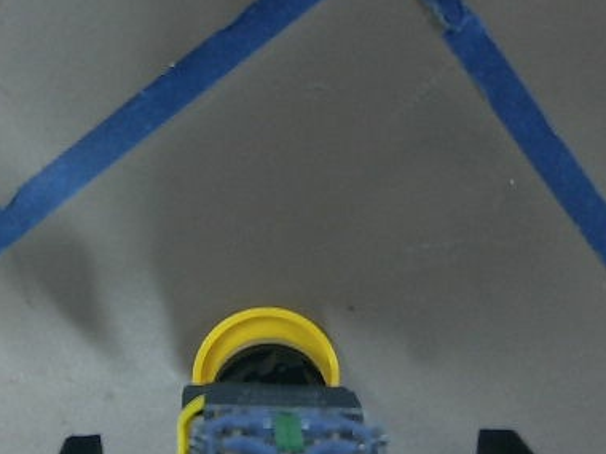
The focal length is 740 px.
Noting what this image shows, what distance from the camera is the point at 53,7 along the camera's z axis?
179mm

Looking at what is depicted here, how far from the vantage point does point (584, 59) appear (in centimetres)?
19.7

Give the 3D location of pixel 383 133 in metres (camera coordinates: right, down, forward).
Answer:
(0.021, -0.025, 0.195)

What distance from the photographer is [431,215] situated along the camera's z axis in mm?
201

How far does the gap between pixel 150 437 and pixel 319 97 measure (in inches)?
4.08

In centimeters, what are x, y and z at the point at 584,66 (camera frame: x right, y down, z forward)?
(7.2, -4.2, 19.8)

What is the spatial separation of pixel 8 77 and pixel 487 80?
123mm

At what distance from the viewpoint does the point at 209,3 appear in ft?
0.601

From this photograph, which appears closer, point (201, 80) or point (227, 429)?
point (227, 429)

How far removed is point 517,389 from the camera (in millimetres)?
214

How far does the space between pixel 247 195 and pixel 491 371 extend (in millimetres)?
84

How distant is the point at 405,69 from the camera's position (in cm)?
19.2

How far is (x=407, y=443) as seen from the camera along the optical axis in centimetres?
21.3

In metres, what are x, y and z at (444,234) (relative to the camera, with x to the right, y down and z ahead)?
(0.037, 0.002, 0.202)

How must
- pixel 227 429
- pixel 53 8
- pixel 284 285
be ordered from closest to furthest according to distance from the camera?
pixel 227 429
pixel 53 8
pixel 284 285

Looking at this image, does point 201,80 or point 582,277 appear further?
point 582,277

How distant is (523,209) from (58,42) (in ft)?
0.424

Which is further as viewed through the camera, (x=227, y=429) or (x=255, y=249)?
(x=255, y=249)

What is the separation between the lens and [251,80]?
18.8 centimetres

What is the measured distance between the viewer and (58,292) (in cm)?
19.3

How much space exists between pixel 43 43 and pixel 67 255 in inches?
2.18

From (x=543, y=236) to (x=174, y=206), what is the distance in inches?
3.89

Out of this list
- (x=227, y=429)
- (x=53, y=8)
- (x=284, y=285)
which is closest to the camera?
(x=227, y=429)
